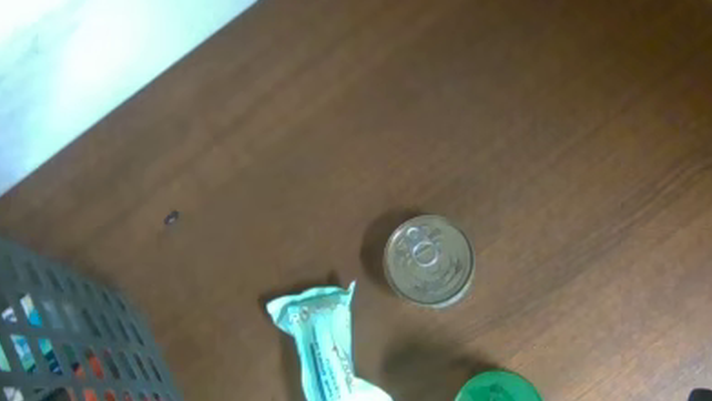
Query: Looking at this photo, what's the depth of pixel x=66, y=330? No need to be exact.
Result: about 389 mm
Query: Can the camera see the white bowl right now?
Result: no
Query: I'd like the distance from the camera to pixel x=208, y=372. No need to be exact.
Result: about 539 mm
